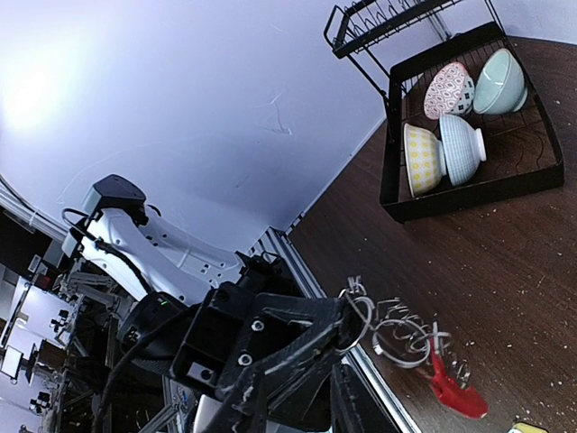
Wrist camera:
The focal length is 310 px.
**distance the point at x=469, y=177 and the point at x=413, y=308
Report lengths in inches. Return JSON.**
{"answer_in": 8.1}

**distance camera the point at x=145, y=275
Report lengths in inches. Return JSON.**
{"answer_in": 11.2}

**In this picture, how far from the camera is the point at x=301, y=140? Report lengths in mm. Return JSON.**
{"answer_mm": 709}

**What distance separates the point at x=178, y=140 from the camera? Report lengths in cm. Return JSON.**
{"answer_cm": 61.4}

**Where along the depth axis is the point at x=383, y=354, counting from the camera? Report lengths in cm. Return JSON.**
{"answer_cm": 40.1}

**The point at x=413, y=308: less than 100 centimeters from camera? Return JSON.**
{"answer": true}

